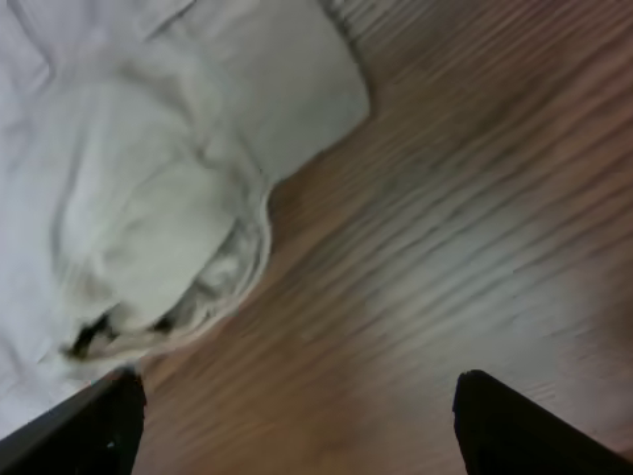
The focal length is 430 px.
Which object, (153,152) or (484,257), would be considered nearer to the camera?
(153,152)

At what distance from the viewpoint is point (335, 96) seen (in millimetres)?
164

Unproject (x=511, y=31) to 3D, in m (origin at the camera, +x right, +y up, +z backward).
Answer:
(0.068, 0.072, -0.151)

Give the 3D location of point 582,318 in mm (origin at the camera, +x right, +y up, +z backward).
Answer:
(117, -36, -192)

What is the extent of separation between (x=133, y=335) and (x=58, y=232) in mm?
57

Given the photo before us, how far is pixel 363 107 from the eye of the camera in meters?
0.168

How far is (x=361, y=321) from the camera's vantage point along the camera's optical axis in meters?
0.209

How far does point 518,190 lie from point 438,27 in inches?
2.77

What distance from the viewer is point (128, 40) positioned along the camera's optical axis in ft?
0.538

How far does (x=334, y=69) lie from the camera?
0.158 metres

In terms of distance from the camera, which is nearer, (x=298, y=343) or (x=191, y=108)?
(x=191, y=108)

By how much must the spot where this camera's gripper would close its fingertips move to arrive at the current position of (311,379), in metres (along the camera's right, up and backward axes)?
(0.002, -0.041, -0.134)

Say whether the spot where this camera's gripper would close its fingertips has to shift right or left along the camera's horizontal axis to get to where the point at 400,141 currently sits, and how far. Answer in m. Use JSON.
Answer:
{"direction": "right", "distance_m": 0.037}

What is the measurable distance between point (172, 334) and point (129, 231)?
4.8 cm

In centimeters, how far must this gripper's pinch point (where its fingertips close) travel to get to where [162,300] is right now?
9.9

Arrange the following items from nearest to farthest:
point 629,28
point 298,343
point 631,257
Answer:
point 629,28 → point 631,257 → point 298,343

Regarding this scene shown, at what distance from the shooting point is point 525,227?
0.586 ft

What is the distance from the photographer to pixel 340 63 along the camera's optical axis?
0.158 meters

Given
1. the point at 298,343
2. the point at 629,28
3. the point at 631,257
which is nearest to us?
the point at 629,28

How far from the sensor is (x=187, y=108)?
159mm

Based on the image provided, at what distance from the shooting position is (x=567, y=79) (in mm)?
155

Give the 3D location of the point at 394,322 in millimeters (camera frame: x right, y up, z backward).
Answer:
(37, -41, -207)

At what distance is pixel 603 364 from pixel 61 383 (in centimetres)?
26.5

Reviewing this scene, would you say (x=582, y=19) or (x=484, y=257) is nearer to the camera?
(x=582, y=19)

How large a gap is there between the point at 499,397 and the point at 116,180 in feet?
0.511

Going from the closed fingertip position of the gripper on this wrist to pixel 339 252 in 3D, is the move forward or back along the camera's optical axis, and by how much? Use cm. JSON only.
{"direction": "forward", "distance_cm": 10.1}

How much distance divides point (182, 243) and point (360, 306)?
0.090 m
